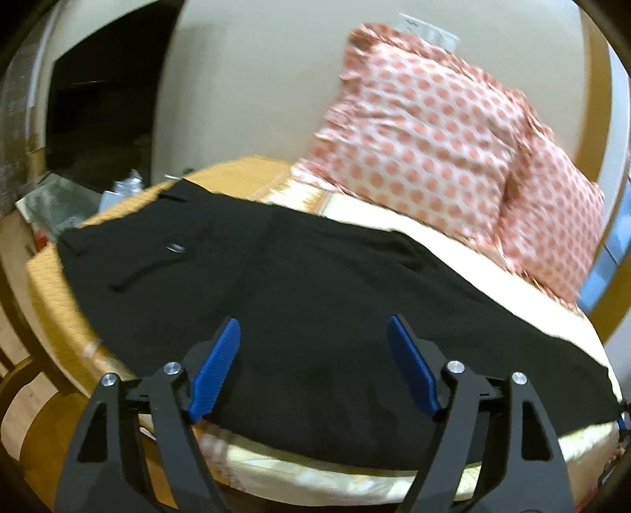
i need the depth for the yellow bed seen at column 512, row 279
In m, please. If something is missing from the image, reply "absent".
around 0.389 m

